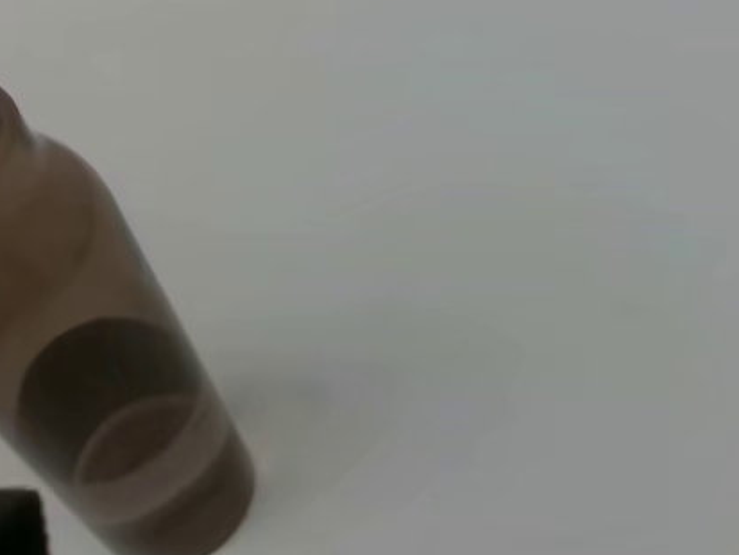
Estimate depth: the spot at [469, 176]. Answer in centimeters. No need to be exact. ~51 cm
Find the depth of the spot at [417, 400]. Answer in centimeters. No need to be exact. ~45 cm
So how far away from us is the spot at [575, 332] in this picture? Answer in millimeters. ~455 mm
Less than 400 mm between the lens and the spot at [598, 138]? no
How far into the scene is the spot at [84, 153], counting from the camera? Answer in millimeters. ~549 mm
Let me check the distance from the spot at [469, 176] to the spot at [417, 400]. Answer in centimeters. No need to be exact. ~12 cm
